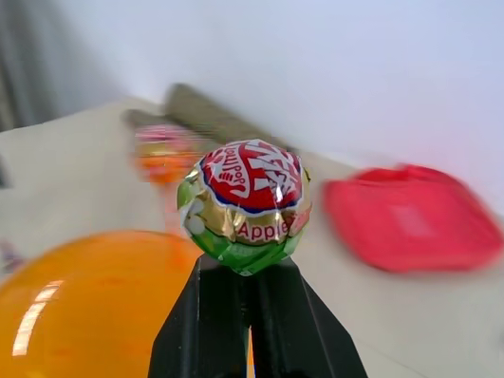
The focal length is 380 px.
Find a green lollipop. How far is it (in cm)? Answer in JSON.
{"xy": [245, 204], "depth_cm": 6.8}
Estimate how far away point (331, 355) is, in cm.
6.2
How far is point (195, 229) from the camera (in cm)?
7.5
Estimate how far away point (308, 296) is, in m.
0.070
